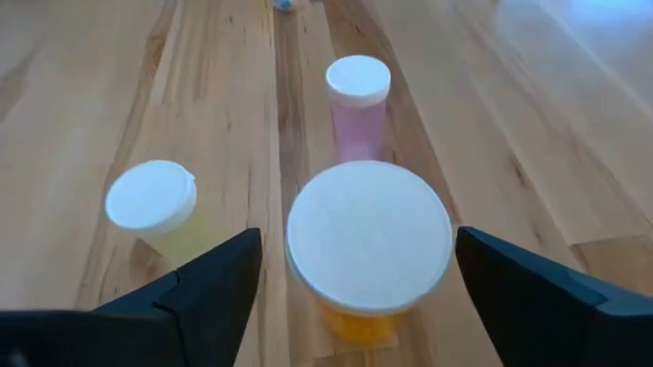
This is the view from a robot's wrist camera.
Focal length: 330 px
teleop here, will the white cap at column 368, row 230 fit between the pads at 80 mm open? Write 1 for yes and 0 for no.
1

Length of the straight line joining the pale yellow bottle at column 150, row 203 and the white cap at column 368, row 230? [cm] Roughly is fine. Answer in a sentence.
The real-world distance between the pale yellow bottle at column 150, row 203 and the white cap at column 368, row 230 is approximately 7 cm.

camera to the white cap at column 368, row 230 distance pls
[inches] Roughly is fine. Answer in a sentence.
From the lens, the white cap at column 368, row 230 is about 3 in away.

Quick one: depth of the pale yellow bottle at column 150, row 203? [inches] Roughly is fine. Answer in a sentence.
Relative to the camera, the pale yellow bottle at column 150, row 203 sits at a depth of 4 in.

